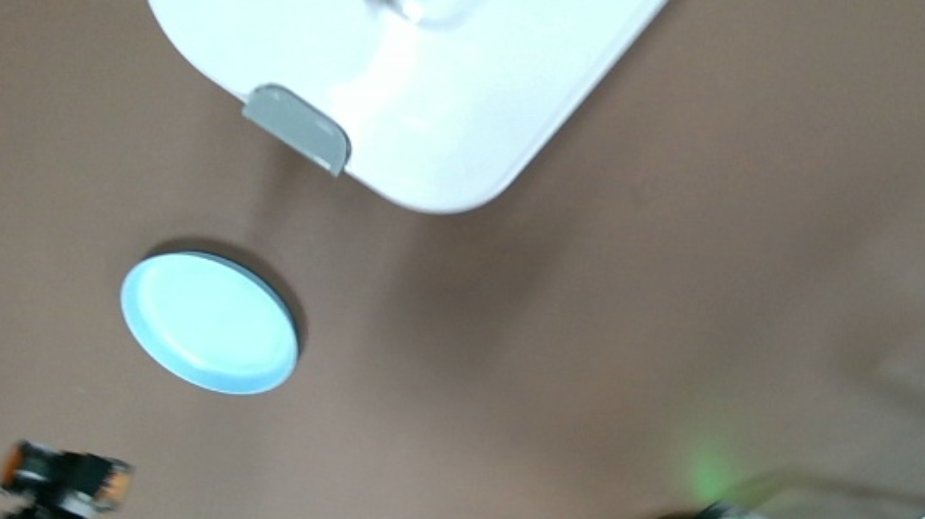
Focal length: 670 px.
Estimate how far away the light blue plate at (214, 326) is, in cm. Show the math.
Physical size: about 19.2 cm
Edge pixels: (125, 279), (295, 364)
Size in pixels = sqrt((295 - 125)^2 + (364 - 279)^2) = 190 px
Depth = focal length * physical size / size in pixels = 670 * 19.2 / 190 = 67.7 cm
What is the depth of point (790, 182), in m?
0.54
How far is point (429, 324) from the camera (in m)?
0.68
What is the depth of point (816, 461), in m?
0.73
